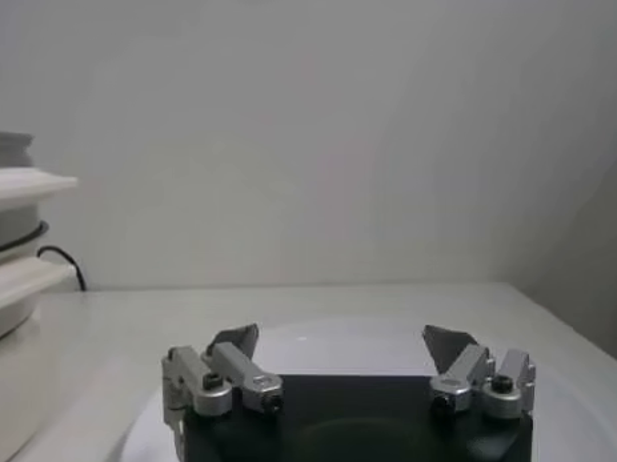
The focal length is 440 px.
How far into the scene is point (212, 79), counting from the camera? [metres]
0.596
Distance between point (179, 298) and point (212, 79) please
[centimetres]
30.7
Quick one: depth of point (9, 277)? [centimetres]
27.3
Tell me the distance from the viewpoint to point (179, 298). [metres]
0.619
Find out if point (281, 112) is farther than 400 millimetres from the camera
yes
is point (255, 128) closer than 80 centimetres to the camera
yes
